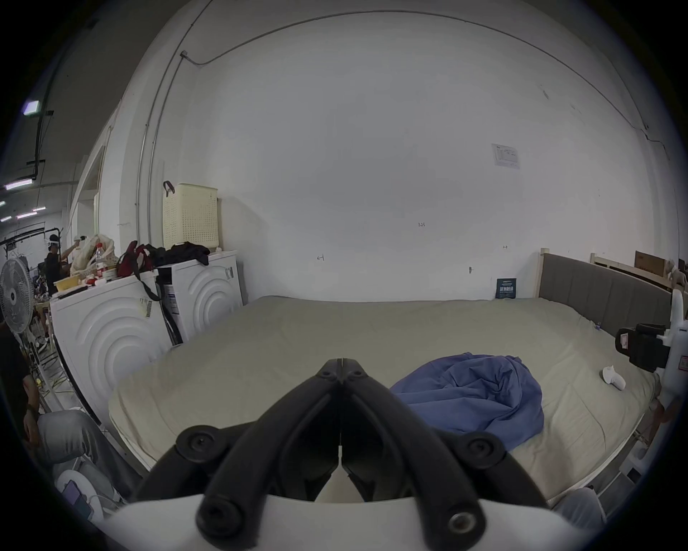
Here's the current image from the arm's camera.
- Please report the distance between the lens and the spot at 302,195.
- About 123.5 cm.
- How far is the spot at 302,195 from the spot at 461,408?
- About 132.9 cm.
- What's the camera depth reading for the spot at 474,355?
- About 55.2 cm.
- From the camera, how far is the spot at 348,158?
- About 113.7 cm.
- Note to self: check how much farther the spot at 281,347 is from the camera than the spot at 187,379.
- About 23.8 cm.
